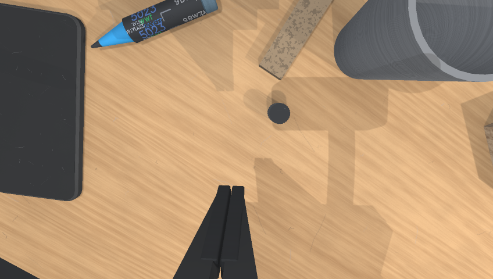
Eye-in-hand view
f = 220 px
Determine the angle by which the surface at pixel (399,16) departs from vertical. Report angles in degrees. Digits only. 6
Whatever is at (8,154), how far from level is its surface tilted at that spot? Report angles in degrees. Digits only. 0
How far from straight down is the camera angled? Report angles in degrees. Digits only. 10
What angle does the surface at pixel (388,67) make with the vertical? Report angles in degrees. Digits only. 6
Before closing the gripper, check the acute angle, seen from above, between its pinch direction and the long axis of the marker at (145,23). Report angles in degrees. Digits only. 22
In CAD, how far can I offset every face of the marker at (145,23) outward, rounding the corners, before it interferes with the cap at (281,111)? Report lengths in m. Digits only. 0.085
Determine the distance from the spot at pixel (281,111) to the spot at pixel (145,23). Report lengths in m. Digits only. 0.121
